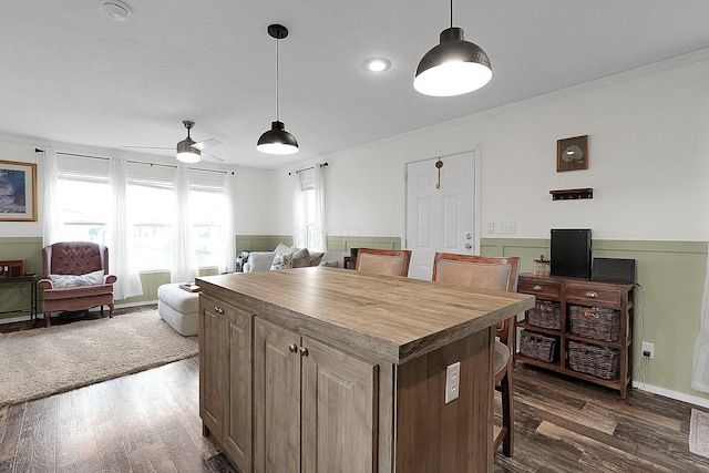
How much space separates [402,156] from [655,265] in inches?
109

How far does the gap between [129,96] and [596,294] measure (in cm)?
433

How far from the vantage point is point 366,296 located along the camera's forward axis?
1.46m

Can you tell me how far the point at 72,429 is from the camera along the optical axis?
2.11 m

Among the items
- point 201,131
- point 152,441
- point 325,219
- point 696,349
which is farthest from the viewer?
point 325,219

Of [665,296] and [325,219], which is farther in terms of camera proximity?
[325,219]

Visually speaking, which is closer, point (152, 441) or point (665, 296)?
point (152, 441)

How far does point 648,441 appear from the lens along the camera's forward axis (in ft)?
6.53

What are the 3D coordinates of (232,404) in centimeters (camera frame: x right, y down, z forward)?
(-59, 81, 165)

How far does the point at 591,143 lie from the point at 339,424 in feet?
10.1

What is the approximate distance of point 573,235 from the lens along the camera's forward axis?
2861 millimetres

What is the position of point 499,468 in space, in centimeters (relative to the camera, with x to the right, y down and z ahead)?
(75, 119, 176)

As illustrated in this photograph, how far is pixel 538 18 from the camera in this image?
202 cm

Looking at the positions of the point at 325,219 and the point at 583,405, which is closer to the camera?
the point at 583,405

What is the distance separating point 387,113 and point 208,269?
435cm

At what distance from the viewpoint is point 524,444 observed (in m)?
1.95

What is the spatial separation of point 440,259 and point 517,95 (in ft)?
6.61

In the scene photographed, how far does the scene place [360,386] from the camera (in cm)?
95

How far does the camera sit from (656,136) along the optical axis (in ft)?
8.43

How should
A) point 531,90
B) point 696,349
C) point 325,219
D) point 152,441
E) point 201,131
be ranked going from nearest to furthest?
1. point 152,441
2. point 696,349
3. point 531,90
4. point 201,131
5. point 325,219

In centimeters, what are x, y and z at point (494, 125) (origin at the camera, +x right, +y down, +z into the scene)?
(144, -114, 351)

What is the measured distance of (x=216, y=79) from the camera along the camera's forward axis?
281 cm

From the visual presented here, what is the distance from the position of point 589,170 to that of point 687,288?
1.11 meters
